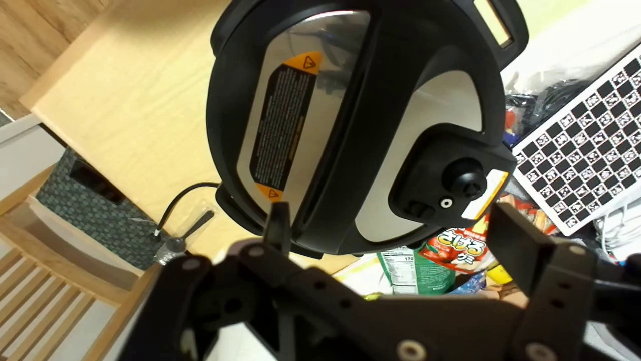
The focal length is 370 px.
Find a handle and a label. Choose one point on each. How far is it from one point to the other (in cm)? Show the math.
Handle: at (506, 15), depth ≈ 29.3 cm
Label: at (292, 78), depth ≈ 28.4 cm
Difference in the image plane ≈ 17.8 cm
Depth difference = 29.3 - 28.4 = 0.9 cm
Total distance = √(difference in the image plane² + depth difference²) = √(17.8² + 0.9²) = 17.8 cm
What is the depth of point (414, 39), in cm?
24.7
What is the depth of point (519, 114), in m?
0.537
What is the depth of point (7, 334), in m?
0.962
